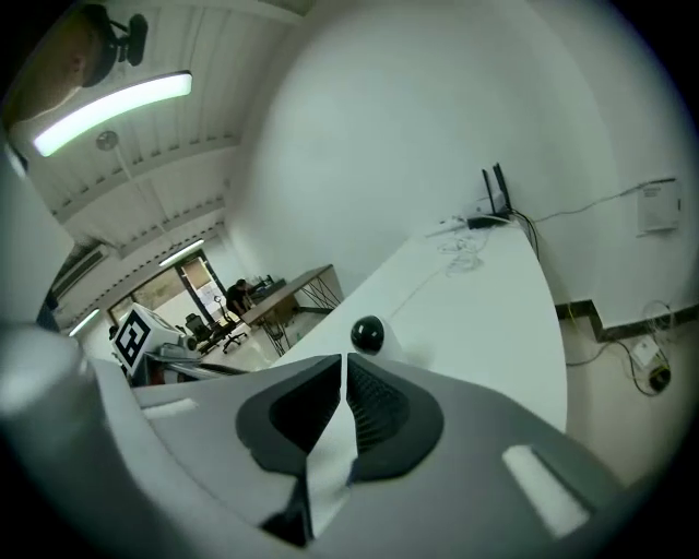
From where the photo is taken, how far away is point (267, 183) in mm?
1604

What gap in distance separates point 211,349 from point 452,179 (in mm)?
4913

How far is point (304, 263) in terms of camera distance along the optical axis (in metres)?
1.937

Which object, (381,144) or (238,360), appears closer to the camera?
(381,144)

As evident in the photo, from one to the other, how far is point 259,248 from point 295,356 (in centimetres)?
260.8

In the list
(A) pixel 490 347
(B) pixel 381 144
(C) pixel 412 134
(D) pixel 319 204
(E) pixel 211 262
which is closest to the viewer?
(A) pixel 490 347

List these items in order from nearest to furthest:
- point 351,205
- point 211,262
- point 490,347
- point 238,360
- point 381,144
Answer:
1. point 490,347
2. point 381,144
3. point 351,205
4. point 238,360
5. point 211,262

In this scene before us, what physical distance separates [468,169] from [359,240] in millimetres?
867

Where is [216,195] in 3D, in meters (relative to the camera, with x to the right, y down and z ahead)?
(-2.388, -1.428, 2.360)

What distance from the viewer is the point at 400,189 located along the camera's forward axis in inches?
35.88

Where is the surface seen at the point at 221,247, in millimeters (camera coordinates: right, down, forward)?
(-3220, -694, 3550)

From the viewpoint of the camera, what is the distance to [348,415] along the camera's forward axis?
209mm

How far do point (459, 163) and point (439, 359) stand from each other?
2.973 ft

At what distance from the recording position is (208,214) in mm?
2463

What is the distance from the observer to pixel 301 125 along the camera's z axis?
0.996 metres

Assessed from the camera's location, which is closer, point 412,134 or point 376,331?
point 376,331

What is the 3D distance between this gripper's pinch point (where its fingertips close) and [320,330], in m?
0.423

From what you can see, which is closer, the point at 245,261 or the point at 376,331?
the point at 376,331

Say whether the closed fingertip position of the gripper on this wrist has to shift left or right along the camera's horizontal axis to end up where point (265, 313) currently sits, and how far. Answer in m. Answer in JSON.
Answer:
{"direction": "left", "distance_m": 0.664}

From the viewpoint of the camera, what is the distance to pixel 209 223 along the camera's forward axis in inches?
118.31

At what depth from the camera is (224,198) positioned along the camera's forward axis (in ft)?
8.221

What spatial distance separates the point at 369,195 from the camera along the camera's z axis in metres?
1.047

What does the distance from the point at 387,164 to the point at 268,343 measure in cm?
264.4

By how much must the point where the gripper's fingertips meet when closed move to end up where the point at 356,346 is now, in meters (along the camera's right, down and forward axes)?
(0.018, 0.050, 0.120)

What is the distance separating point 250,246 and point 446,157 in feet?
10.241

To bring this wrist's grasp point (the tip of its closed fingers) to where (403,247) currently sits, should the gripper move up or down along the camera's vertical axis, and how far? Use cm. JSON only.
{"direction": "up", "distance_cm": 20.5}

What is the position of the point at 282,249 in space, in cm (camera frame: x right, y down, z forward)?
(-87.8, -33.5, 208.8)
